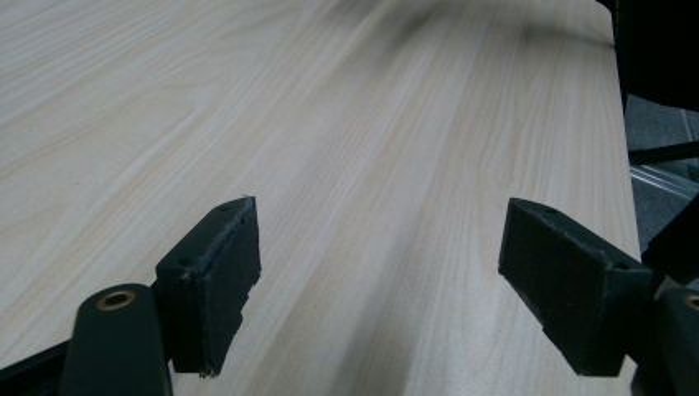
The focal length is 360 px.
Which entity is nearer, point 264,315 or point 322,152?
point 264,315

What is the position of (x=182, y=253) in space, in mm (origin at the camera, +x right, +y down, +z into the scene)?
(-33, 11, 70)

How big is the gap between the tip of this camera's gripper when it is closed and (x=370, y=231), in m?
0.043

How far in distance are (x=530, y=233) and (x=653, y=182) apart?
1.433m

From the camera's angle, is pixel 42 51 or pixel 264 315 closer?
pixel 264 315

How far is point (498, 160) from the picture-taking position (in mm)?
194

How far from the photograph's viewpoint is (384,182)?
0.568 ft

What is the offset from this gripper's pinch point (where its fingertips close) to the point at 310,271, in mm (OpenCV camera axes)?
(-25, 21, 27)

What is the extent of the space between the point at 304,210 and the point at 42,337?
98 millimetres

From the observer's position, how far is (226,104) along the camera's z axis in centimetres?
18.8

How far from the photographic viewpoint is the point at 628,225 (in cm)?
18.1

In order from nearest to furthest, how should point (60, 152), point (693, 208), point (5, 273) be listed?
point (5, 273)
point (60, 152)
point (693, 208)

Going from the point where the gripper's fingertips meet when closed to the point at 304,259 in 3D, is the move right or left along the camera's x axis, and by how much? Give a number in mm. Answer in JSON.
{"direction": "left", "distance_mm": 28}

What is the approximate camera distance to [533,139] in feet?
0.690

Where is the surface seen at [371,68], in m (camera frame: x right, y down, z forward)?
(0.014, -0.082, 0.227)

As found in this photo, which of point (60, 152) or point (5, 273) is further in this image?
point (60, 152)

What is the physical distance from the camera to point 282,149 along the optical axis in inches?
6.93

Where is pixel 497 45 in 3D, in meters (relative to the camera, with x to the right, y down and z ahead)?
(0.111, -0.116, 0.269)

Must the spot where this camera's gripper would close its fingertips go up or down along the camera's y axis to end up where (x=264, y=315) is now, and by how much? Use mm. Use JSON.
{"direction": "down", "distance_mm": 35}

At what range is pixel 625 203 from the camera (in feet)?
0.622

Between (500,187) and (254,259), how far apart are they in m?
0.136

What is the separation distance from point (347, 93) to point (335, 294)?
121mm

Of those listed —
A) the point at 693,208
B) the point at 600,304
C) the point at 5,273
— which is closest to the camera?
the point at 600,304

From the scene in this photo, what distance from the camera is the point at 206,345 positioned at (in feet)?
0.222

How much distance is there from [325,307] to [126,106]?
0.462ft

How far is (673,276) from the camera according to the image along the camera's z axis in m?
0.389

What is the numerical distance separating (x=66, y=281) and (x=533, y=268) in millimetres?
149
